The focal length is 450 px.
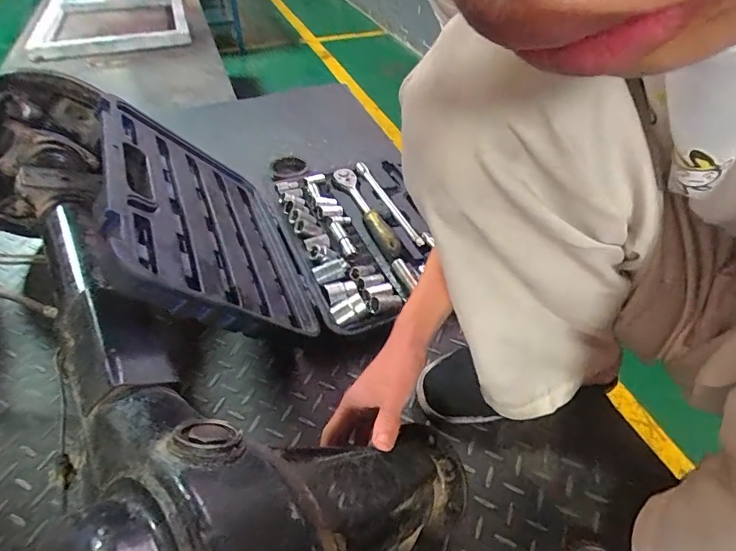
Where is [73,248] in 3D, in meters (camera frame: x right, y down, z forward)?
(-0.342, -0.031, 0.525)

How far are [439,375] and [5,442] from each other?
1.708 feet

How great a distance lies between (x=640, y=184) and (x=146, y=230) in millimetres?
445

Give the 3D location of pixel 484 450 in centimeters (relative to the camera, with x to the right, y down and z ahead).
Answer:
(13.4, 20.2, 52.2)

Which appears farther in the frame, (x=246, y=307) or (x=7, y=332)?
(x=7, y=332)

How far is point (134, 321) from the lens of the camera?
0.41m

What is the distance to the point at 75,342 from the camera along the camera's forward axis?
0.40 metres

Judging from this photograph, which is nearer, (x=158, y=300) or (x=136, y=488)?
(x=136, y=488)

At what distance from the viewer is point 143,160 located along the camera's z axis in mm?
552

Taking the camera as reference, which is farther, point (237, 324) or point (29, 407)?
point (29, 407)

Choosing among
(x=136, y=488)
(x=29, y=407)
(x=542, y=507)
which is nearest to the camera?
(x=136, y=488)

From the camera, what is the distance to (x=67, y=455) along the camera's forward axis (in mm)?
372

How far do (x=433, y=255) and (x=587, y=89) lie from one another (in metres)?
0.28

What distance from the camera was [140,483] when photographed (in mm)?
274

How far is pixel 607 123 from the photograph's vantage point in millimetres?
222

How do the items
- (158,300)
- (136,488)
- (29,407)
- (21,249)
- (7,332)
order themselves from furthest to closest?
(21,249) → (7,332) → (29,407) → (158,300) → (136,488)

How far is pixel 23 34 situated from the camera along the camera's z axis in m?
1.98

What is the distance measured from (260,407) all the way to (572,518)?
36.8cm

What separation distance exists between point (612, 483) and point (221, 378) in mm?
469

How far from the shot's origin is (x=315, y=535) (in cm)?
26.5

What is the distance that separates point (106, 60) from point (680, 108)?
8.716 ft

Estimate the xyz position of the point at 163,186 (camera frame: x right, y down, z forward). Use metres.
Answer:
(-0.259, -0.114, 0.574)

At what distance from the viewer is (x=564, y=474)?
1.653ft
